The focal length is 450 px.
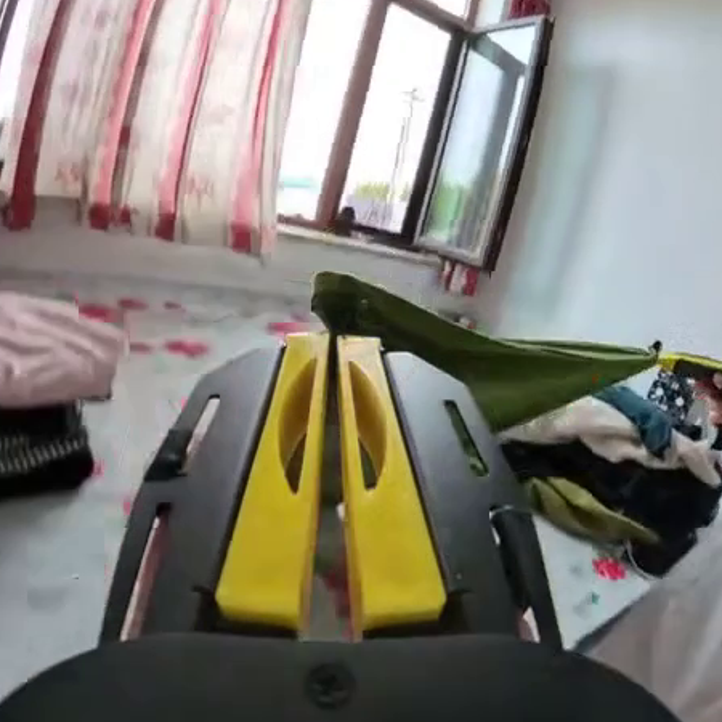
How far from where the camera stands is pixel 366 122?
2545 mm

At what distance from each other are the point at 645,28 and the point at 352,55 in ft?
5.891

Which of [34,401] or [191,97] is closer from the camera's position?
[34,401]

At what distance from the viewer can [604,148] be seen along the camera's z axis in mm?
2243

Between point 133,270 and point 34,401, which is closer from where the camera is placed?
point 34,401

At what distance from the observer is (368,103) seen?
2494mm

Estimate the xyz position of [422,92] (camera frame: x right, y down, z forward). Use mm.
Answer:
(421, -1748, 2628)

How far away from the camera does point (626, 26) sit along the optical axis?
1.995 m

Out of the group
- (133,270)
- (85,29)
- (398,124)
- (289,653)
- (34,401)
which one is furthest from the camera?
(398,124)

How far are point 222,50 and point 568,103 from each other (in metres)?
2.065

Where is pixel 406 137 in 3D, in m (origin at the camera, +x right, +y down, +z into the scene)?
(0.310, -1.454, 2.722)

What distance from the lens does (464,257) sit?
259.4cm

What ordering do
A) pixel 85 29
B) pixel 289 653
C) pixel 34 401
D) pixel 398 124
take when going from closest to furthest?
pixel 289 653 < pixel 34 401 < pixel 85 29 < pixel 398 124

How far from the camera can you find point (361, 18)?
2222 mm

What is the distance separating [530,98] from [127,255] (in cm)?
235.1

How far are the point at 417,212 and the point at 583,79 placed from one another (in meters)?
1.397

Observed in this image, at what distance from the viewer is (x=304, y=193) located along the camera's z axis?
2.515m

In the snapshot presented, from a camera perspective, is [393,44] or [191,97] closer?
[191,97]

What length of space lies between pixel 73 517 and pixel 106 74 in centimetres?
184.8

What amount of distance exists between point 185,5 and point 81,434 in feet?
6.517

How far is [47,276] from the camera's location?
70.44 inches

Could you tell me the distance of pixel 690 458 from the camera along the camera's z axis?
3.094ft

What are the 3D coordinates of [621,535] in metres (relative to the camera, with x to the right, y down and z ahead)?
(0.620, 0.417, 0.935)
